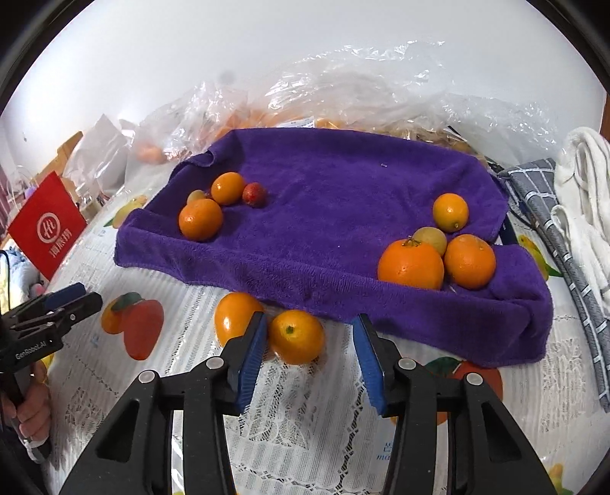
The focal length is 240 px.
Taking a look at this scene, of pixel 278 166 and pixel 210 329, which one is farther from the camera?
pixel 278 166

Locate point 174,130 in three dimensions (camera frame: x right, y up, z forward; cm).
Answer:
(-21.3, 20.4, 28.7)

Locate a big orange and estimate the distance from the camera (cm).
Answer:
(411, 264), 12.4 cm

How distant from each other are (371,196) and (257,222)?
10.9 cm

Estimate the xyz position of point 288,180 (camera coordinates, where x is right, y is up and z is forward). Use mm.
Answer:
(-22, 84, 240)

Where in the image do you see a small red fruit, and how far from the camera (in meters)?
(254, 193), 0.202 meters

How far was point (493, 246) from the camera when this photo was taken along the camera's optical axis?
158 mm

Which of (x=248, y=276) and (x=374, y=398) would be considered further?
(x=248, y=276)

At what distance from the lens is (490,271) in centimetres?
12.7

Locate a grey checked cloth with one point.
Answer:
(533,190)

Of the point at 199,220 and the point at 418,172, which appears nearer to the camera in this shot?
the point at 199,220

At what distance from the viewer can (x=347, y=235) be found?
0.185 m

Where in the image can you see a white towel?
(583, 182)

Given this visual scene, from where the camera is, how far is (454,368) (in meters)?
0.115

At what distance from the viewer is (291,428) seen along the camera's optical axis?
0.345 ft

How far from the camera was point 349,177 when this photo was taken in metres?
0.238

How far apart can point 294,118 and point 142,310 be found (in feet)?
0.963

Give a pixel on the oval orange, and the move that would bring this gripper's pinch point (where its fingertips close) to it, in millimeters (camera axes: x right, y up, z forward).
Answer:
(232, 315), offset (-43, 5, -7)

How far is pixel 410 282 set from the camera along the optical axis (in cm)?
12.2

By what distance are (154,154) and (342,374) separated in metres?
0.419

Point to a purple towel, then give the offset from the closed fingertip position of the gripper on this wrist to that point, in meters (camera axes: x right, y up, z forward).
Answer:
[323,182], offset (0.014, 0.115, 0.104)

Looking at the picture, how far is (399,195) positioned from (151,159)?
1.295 feet

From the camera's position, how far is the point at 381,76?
24.3cm
